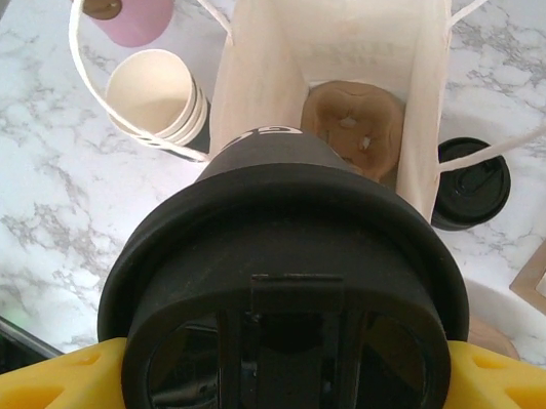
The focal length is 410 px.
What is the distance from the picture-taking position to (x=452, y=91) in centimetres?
46.3

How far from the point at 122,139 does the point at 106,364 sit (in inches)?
19.91

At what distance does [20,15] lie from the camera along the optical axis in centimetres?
61.4

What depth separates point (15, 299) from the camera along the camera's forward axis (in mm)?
535

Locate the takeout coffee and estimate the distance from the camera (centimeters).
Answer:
[283,369], 7.6 centimeters

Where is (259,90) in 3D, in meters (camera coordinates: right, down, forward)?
(-0.010, -0.083, 0.295)

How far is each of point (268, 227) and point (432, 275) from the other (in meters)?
0.039

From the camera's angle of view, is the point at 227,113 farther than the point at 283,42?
No

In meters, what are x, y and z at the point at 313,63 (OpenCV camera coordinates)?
(0.039, -0.137, 0.389)

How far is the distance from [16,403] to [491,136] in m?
0.486

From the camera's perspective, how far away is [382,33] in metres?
0.317

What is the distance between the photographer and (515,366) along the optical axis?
0.248 ft

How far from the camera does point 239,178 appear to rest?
3.15 inches

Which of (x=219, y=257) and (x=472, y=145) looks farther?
(x=472, y=145)

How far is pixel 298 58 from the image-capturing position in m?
0.382

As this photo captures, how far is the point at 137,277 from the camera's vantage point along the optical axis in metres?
0.086

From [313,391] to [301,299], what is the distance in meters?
0.023

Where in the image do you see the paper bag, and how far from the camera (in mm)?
(264, 72), 302 mm

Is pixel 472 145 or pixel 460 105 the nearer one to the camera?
pixel 472 145
